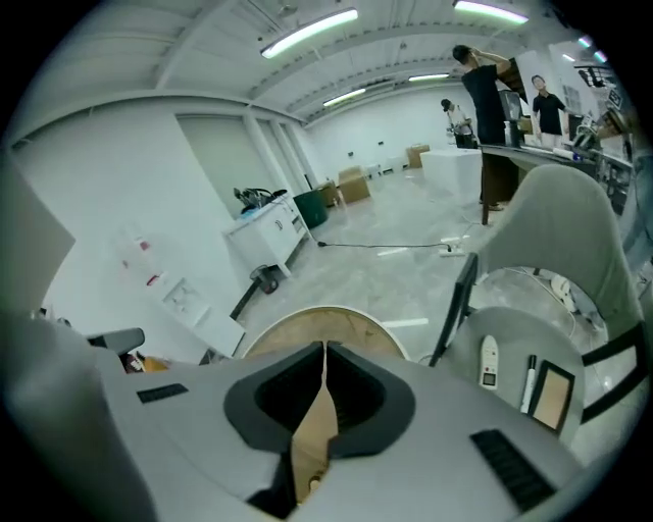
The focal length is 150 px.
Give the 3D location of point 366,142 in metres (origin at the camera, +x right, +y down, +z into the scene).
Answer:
(1.316, -4.117, 4.173)

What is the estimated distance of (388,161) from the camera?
14.280 ft

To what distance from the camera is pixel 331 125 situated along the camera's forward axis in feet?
13.189

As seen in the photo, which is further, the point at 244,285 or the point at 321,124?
the point at 321,124

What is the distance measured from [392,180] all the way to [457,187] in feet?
7.143

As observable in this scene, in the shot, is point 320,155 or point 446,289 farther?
point 320,155

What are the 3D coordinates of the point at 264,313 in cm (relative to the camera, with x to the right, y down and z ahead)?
(-60.9, 45.7, 142.3)

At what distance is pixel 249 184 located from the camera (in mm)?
2155

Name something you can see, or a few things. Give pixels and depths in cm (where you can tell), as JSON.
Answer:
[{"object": "tub", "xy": [315, 326], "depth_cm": 59.2}, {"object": "remote", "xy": [489, 360]}, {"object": "black pen", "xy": [529, 383]}, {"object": "panel", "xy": [552, 396]}]

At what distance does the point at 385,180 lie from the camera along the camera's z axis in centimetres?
375.4

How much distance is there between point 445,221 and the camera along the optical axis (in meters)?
1.386

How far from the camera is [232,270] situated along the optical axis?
1.593 metres

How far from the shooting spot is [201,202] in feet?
4.315

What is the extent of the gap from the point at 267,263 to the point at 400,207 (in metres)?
2.005

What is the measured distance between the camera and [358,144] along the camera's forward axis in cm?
427.5

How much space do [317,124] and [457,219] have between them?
5301mm

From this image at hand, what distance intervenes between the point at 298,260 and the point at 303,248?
31.5 cm

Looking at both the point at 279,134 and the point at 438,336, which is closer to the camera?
the point at 438,336
